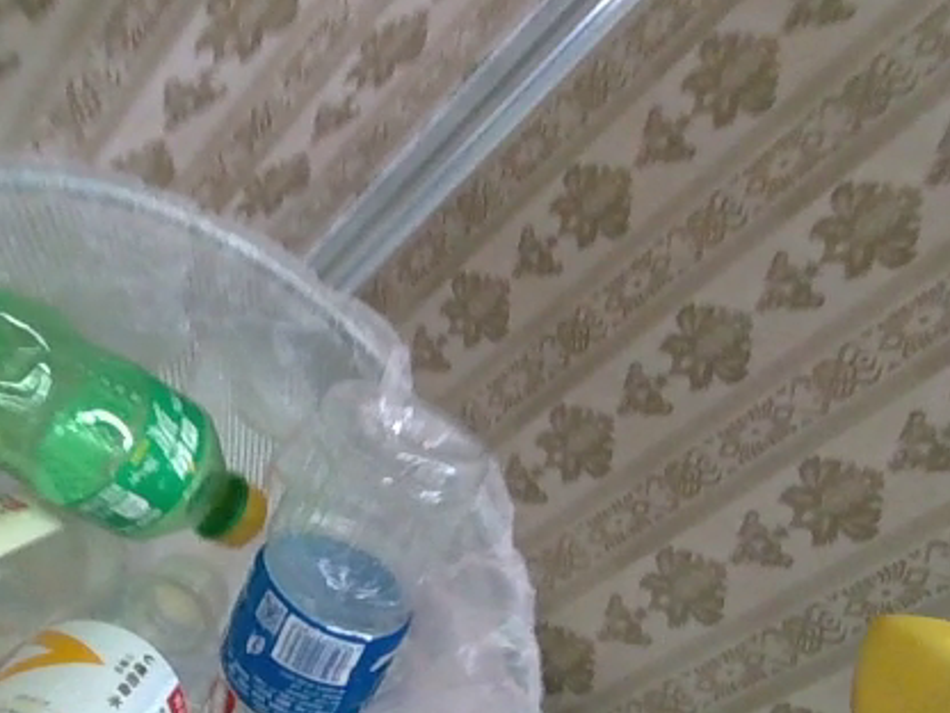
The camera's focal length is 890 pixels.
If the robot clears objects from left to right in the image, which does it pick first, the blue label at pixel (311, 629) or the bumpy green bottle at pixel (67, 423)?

The bumpy green bottle.

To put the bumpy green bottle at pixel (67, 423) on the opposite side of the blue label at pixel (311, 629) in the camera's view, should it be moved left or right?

Right.

